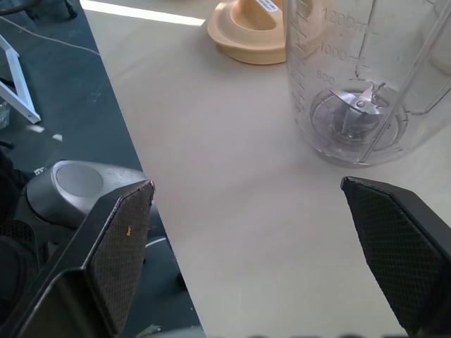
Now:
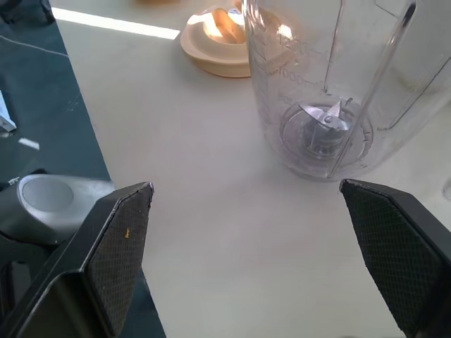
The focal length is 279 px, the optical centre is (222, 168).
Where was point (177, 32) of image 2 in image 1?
[204, 19]
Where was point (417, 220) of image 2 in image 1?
on the gripper
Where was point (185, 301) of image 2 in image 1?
[217, 280]
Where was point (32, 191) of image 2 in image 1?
[65, 176]
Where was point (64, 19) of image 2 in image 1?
[92, 9]
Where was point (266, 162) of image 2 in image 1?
[295, 147]
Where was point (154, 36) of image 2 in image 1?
[180, 24]
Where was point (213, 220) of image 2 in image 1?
[243, 204]
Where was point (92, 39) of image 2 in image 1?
[120, 29]
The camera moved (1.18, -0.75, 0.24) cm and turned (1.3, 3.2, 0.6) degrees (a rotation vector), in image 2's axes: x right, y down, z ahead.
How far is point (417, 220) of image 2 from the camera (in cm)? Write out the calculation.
In image 1: it moves with the camera, so can't triangulate
Estimated depth: about 6.5 cm
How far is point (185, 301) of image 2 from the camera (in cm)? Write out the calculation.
In image 1: (217, 280)
Lens distortion: small
With the camera's turn undone = (217, 280) rotated by (-1.3, -3.2, -0.6) degrees = (202, 288)
Disparity in x = 202 - 185 = 17 px
Pixels from centre = 202 - 222 = -20 px
Depth = (focal length * move right - pixels from centre * move ahead) / disparity = (279 * 1.18 - (-20) * 0.24) / 17 = (329.22 - (-4.8)) / 17 = 334.02 / 17 = 19.6 cm
